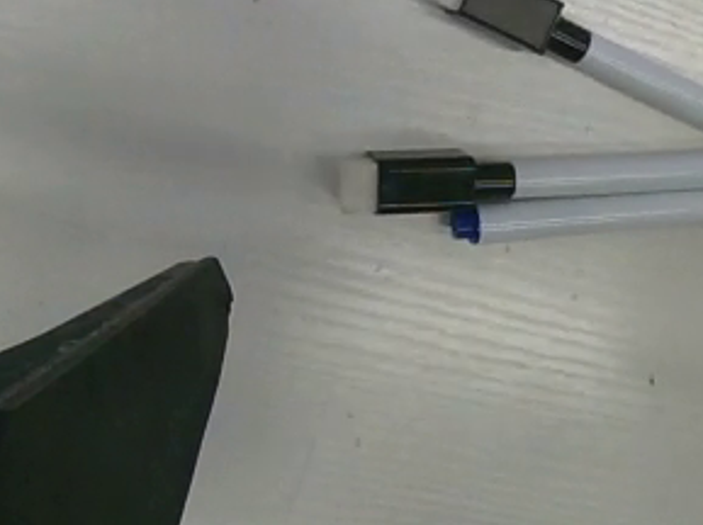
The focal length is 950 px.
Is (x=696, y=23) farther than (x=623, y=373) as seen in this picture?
No

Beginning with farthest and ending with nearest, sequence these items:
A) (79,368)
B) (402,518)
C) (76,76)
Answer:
(402,518) > (76,76) > (79,368)

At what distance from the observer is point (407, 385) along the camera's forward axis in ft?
0.777

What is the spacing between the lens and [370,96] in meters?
0.215

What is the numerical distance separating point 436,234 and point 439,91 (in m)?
0.034

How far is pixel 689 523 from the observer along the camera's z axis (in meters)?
0.268

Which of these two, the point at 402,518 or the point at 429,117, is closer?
the point at 429,117

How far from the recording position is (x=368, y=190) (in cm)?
21.2

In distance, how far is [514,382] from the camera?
0.243 meters

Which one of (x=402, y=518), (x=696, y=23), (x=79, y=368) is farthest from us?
(x=402, y=518)

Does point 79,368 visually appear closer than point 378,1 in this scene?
Yes

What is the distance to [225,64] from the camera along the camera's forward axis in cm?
20.7

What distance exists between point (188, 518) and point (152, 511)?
0.109 m

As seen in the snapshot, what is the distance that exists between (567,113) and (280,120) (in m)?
0.068

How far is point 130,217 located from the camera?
0.212 m

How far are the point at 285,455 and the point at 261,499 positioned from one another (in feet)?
0.039

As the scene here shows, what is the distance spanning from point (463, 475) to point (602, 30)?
0.118 meters

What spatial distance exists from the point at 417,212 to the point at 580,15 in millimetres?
62

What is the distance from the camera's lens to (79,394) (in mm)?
110

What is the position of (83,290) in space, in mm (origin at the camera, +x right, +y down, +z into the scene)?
(-55, 5, 215)

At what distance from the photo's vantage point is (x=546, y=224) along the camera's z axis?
22.4 cm

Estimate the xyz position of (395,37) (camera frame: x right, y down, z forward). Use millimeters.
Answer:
(10, -50, 212)

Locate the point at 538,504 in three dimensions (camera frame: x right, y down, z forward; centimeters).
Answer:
(5.0, 6.4, 25.5)
